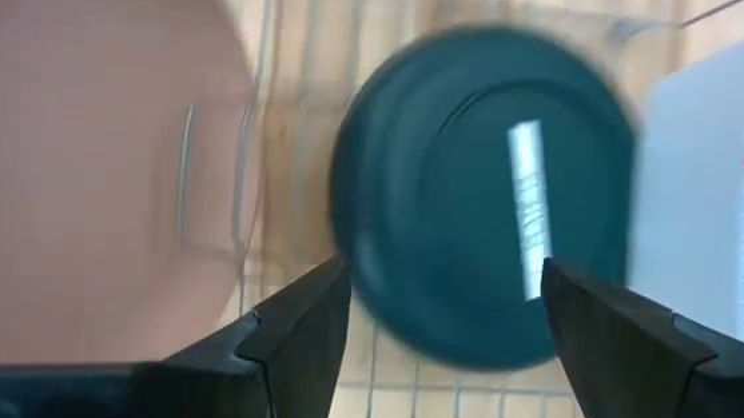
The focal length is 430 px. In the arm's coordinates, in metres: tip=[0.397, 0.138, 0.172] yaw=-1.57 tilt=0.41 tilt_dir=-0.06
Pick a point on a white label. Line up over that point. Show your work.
White label: pixel (525, 134)
Spot straight below the gripper: (424, 250)
Error right in the image: about 0.051 m
Error up in the image: about 0.058 m
Image right, in the arm's axes = (cos(yaw), sin(yaw)) = (cos(-1.57), sin(-1.57)) = (0.001, -1.000)
Image up, in the arm's axes = (-sin(yaw), cos(yaw)) = (1.000, 0.001)
Move = error right * image right + error up * image up = 0.051 * (0.001, -1.000) + 0.058 * (1.000, 0.001) = (0.058, -0.051) m
Target = tip + move = (0.397, 0.138) + (0.058, -0.051) = (0.455, 0.087) m
Length of the move = sqrt(0.058^2 + (-0.051)^2) = 0.077 m
Lined up already (within 0.02 m)? 0.077 >= 0.02, so no
